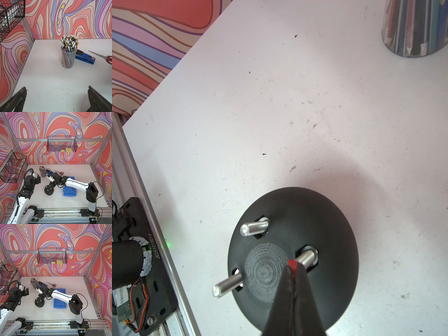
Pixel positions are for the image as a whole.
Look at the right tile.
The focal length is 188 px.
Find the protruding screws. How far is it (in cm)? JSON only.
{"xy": [228, 283], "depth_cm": 12.5}
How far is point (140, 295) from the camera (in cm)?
28.1
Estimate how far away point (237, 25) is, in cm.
35.4
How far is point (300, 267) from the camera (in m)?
0.089
